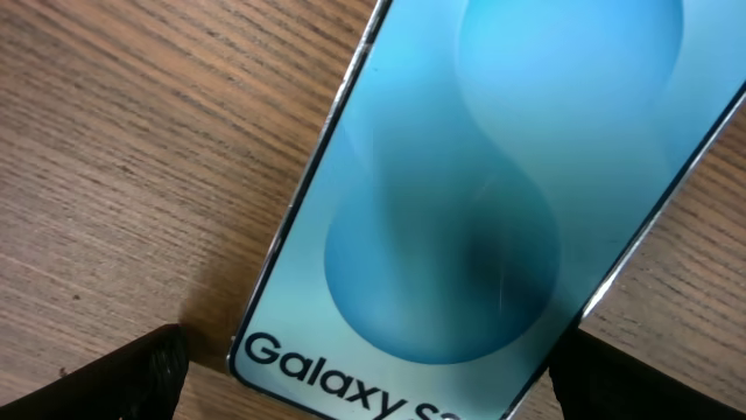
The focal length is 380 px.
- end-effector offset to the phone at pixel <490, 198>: right: 2.6 centimeters, up: 3.8 centimeters and forward: 0.5 centimeters
